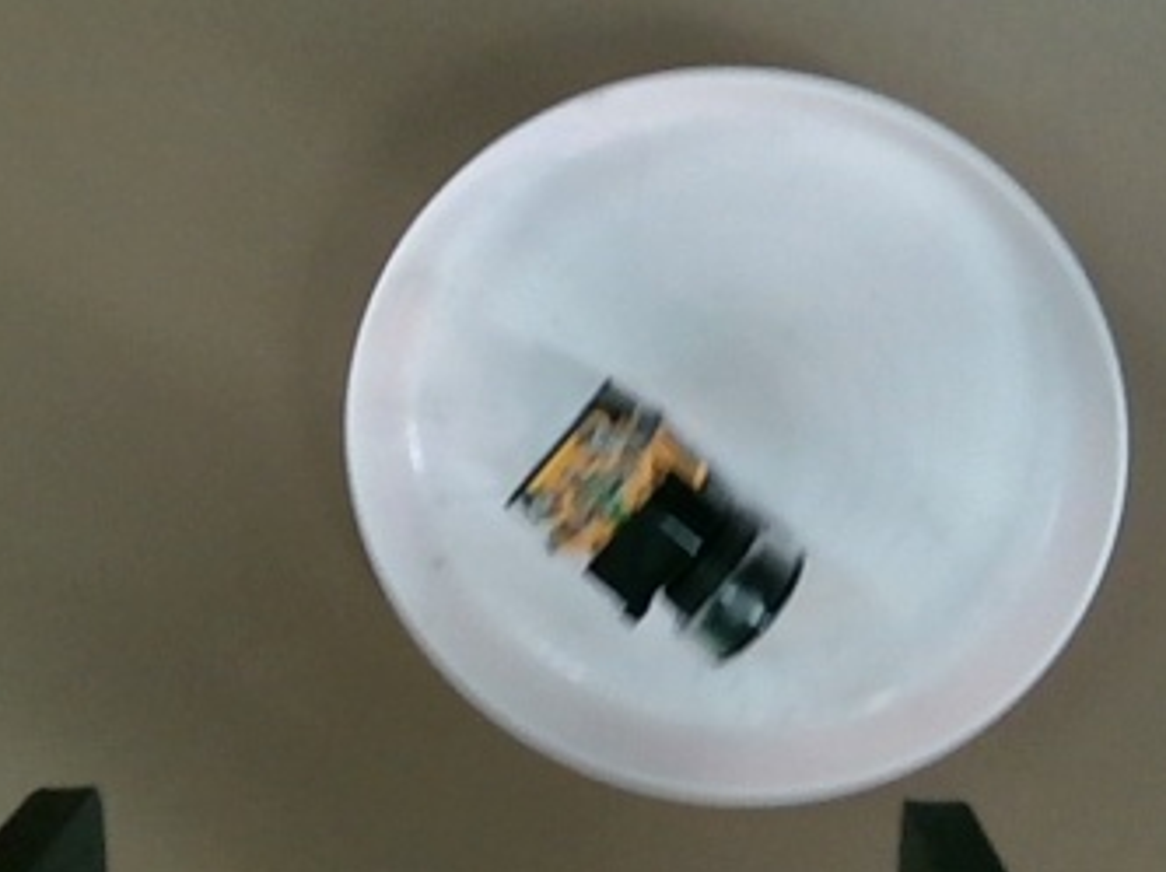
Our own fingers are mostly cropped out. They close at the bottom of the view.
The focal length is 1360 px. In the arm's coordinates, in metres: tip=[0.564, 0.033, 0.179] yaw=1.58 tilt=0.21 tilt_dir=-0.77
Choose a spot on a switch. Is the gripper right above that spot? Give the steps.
Switch: pixel (660, 513)
Where the gripper would land: (657, 397)
Offset right in the image ≈ 0.003 m
Offset up in the image ≈ -0.020 m
Image right, in the arm's axes = (cos(yaw), sin(yaw)) = (cos(1.58), sin(1.58)) = (-0.009, 1.000)
Image up, in the arm's axes = (-sin(yaw), cos(yaw)) = (-1.000, -0.009)
Move = offset right × image right + offset up × image up = 0.003 × (-0.009, 1.000) + (-0.020) × (-1.000, -0.009) = (0.020, 0.003) m
Target = tip + move = (0.564, 0.033) + (0.020, 0.003) = (0.584, 0.036) m
Length of the move = √(0.020² + 0.003²) = 0.02022 m
Lined up (within 0.02 m)? 0.02022 ≥ 0.02, so no
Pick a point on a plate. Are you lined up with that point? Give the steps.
Plate: pixel (877, 264)
Where the gripper would land: (657, 397)
Offset right in the image ≈ 0.051 m
Offset up in the image ≈ 0.034 m
Image right, in the arm's axes = (cos(yaw), sin(yaw)) = (cos(1.58), sin(1.58)) = (-0.009, 1.000)
Image up, in the arm's axes = (-sin(yaw), cos(yaw)) = (-1.000, -0.009)
Move = offset right × image right + offset up × image up = 0.051 × (-0.009, 1.000) + 0.034 × (-1.000, -0.009) = (-0.034, 0.051) m
Target = tip + move = (0.564, 0.033) + (-0.034, 0.051) = (0.530, 0.084) m
Length of the move = √((-0.034)² + 0.051²) = 0.061 m
Lined up (within 0.02 m)? 0.061 ≥ 0.02, so no
